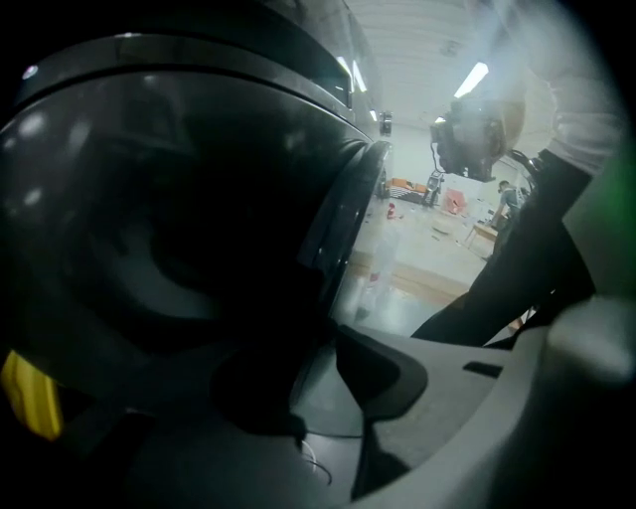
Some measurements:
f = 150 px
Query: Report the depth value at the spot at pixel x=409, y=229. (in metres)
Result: Around 2.76m.
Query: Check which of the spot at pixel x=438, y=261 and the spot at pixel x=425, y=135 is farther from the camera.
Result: The spot at pixel x=425, y=135.
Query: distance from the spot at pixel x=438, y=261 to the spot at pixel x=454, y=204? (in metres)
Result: Around 4.09m.
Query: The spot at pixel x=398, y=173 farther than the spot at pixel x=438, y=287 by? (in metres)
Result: Around 4.00m.
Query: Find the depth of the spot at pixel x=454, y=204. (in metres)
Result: Around 4.04m.
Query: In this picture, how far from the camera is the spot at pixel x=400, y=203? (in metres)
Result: Around 4.63m.
